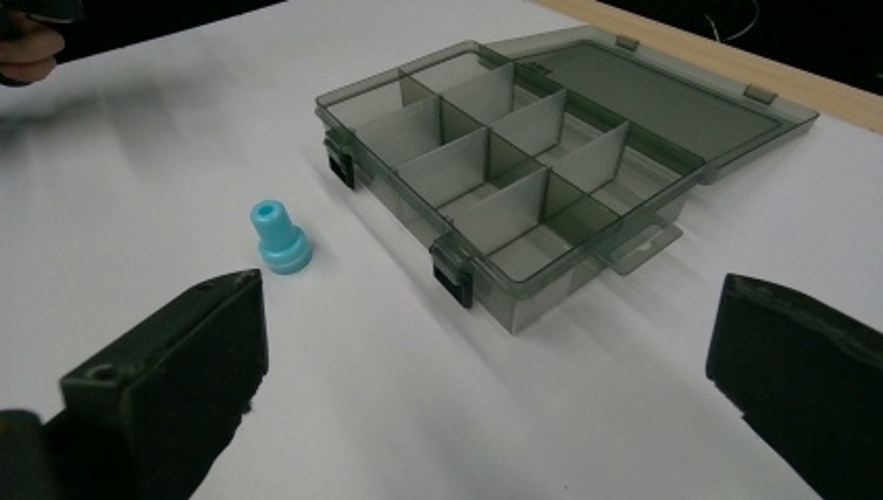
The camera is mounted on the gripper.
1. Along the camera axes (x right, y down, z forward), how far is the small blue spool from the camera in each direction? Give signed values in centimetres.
(-8.4, -0.2, 24.1)
